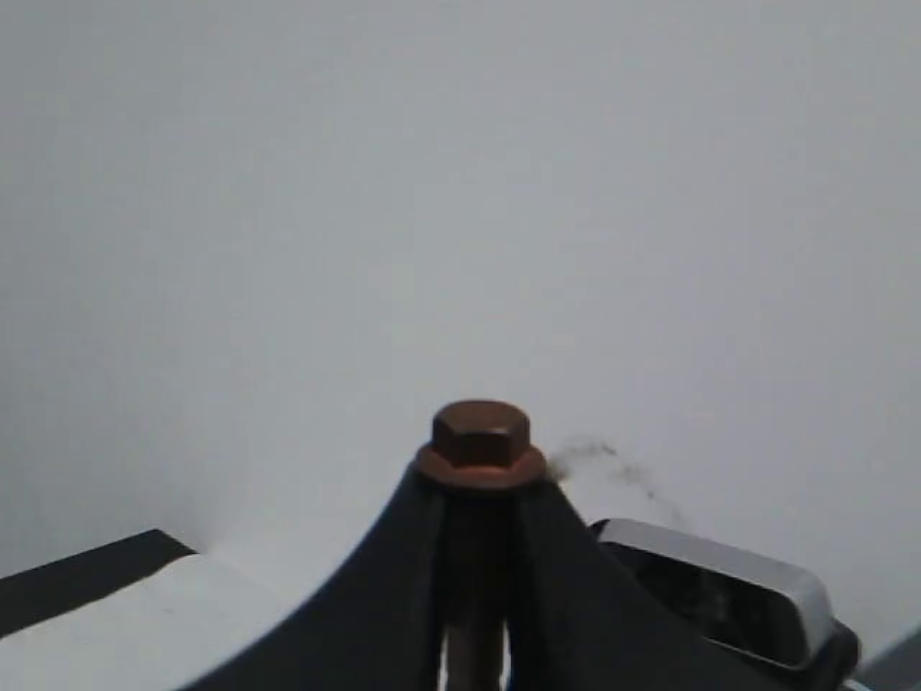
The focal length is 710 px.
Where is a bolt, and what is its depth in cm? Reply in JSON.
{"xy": [475, 432], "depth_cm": 10.2}
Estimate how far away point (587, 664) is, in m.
0.06
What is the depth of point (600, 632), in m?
0.07
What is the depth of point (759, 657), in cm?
22.7
